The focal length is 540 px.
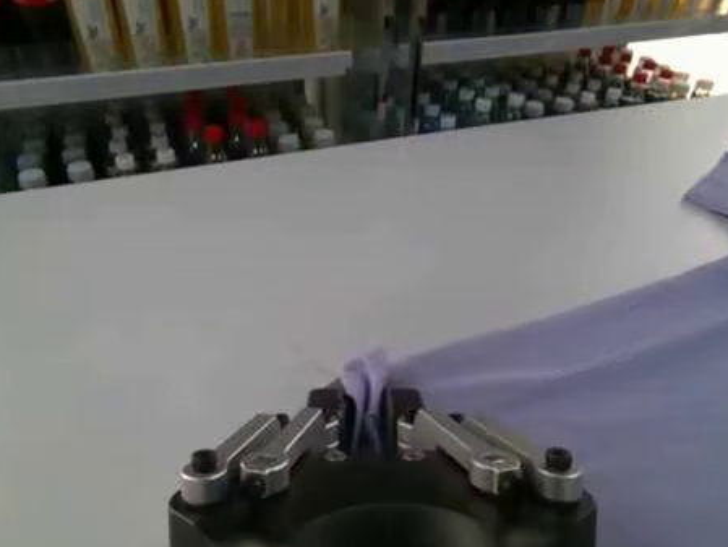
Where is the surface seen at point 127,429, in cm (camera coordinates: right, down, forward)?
(-10.3, 6.7, 22.4)

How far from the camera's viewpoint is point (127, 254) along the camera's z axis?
1.031ft

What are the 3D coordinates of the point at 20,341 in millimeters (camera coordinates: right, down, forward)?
(-173, 34, 257)

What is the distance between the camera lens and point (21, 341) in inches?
10.11

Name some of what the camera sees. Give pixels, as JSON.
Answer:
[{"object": "fabric", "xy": [372, 374]}]

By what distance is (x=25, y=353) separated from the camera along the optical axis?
25.2 cm

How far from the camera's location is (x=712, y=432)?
0.852ft

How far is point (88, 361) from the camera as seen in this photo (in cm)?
25.0

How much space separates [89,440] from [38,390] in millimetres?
41

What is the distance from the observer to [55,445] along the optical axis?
0.216 meters

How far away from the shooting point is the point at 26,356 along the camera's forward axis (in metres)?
0.250

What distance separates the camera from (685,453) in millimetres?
254
